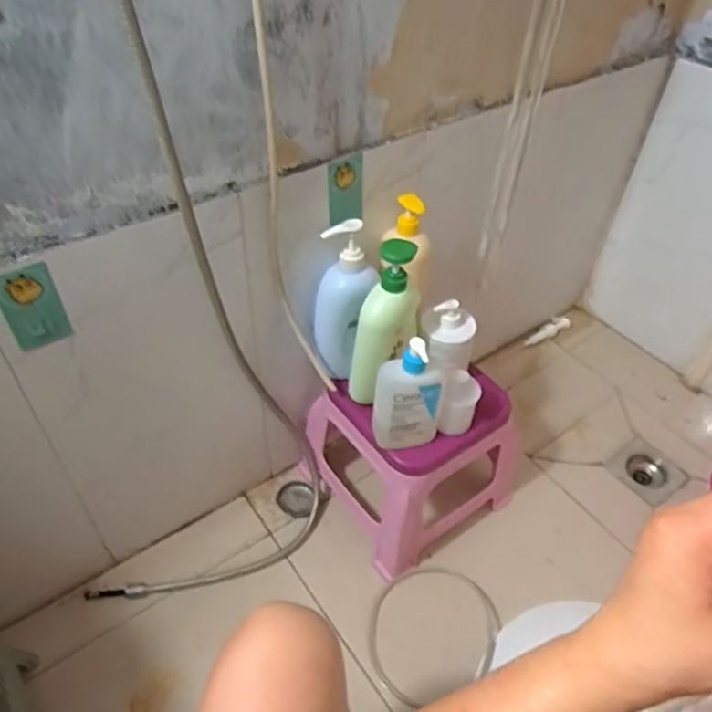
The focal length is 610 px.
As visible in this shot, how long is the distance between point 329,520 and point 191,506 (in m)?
0.25

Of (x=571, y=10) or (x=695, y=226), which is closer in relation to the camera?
(x=571, y=10)

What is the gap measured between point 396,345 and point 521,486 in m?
0.51

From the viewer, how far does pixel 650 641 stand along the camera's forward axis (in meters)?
0.28

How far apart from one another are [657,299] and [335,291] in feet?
3.13

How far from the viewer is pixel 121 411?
2.780 ft

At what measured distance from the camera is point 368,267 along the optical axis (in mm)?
887

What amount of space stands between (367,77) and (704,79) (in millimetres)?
771

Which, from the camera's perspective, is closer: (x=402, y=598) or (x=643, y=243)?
(x=402, y=598)

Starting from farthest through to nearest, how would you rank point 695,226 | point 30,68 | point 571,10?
1. point 695,226
2. point 571,10
3. point 30,68

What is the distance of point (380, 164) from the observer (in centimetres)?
85.4

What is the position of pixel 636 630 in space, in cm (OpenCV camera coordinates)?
(13.0, 12.7, 28.2)

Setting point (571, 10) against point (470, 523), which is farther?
point (470, 523)

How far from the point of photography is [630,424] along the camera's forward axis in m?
1.37

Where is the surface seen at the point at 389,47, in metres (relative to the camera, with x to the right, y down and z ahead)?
(0.042, -0.386, 0.763)

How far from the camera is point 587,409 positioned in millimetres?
1394

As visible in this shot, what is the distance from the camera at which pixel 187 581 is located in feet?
3.39

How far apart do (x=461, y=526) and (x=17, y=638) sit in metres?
0.75

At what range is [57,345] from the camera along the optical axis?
715 millimetres

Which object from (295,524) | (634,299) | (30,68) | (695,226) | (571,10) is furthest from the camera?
(634,299)

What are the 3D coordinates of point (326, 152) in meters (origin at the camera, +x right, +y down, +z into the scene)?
(-0.039, -0.268, 0.803)

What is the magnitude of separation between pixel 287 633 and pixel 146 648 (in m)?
0.62

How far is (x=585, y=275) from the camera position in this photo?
5.033 feet
